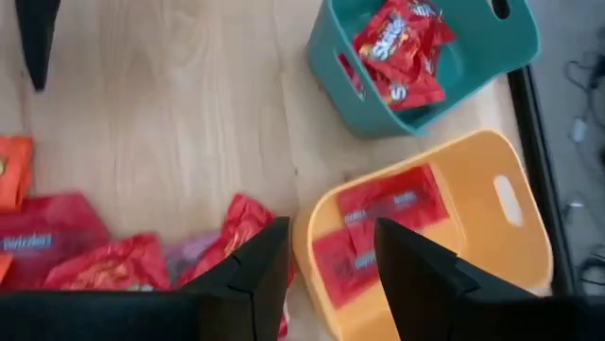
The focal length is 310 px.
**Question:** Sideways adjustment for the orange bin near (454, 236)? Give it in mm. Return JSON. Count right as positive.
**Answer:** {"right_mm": 145}

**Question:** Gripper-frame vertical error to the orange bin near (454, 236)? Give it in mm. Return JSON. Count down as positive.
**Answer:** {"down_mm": 118}

